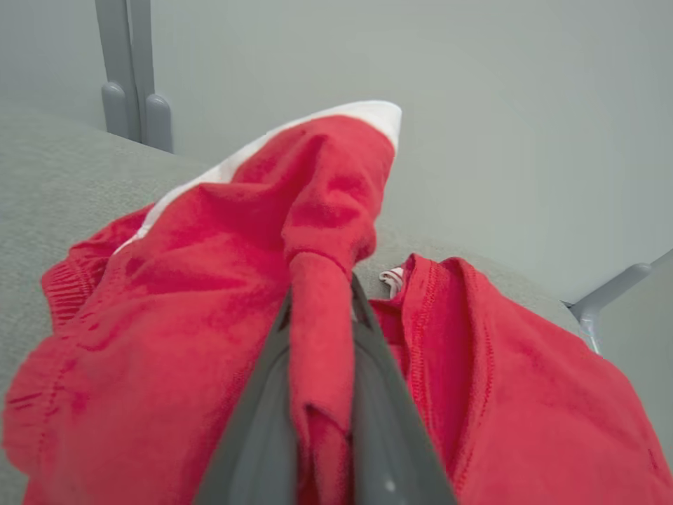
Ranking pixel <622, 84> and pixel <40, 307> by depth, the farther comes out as pixel <622, 84>.
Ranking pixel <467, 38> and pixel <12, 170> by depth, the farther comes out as pixel <467, 38>.
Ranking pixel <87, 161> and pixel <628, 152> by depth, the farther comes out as pixel <628, 152>.
